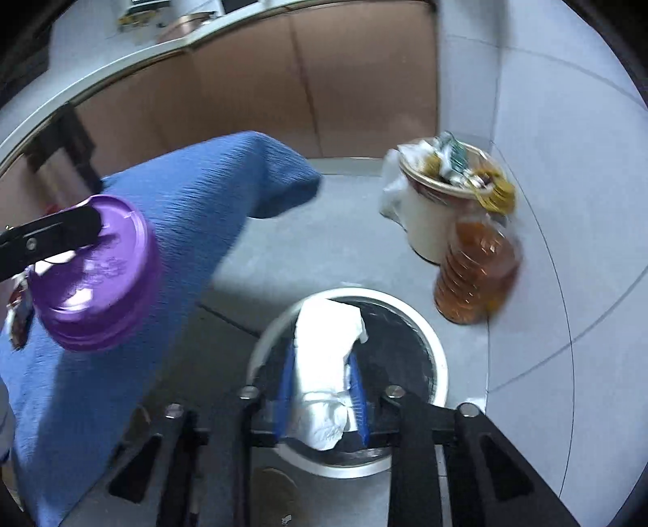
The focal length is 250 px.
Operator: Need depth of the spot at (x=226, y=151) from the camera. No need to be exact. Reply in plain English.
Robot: In this image, the depth of the spot at (x=226, y=151) is roughly 0.24 metres.
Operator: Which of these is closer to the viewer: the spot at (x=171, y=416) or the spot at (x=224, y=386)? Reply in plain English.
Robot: The nearer to the camera, of the spot at (x=171, y=416) and the spot at (x=224, y=386), is the spot at (x=171, y=416).
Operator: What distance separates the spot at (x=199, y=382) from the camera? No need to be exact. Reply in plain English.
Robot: The spot at (x=199, y=382) has a depth from the camera of 0.57 metres.
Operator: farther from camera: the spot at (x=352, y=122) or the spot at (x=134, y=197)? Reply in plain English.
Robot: For the spot at (x=352, y=122) versus the spot at (x=134, y=197), the deeper object is the spot at (x=352, y=122).
